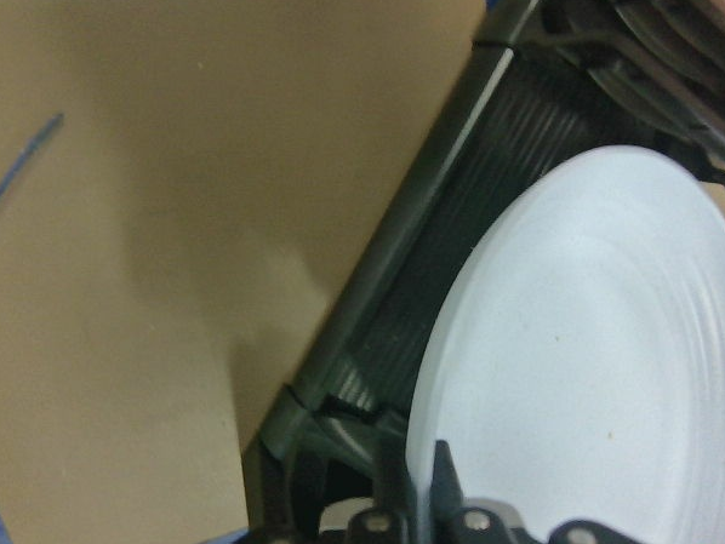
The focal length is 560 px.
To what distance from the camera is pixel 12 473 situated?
0.21m

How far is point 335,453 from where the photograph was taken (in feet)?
0.72

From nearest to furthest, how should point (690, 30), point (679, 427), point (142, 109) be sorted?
1. point (690, 30)
2. point (142, 109)
3. point (679, 427)

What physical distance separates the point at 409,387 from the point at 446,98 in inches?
4.68

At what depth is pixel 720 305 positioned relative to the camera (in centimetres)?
21.2

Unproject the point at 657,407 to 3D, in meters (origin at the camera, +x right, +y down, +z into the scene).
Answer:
(0.115, 0.053, 0.218)

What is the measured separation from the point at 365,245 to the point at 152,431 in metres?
0.11

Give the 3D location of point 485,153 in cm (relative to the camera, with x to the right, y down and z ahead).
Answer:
(4.7, -4.6, 21.6)

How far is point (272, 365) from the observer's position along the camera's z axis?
23.2 centimetres

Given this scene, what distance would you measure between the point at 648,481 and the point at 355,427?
0.12 metres

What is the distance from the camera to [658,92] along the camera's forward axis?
17.1cm

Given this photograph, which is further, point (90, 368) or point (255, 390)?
point (255, 390)

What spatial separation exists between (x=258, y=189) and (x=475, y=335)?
96mm

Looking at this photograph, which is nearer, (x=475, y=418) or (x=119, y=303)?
(x=475, y=418)

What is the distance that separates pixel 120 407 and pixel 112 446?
0.02 metres

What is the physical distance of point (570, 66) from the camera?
0.652ft

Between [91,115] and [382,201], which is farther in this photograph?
[382,201]

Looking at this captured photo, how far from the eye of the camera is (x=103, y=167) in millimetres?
195

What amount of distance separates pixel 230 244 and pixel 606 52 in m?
0.14

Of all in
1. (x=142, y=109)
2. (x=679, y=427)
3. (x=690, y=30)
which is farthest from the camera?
(x=679, y=427)

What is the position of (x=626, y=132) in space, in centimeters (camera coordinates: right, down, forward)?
(10.9, -5.7, 23.1)

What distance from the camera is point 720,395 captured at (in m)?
0.22

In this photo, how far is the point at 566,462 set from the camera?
20.1 cm
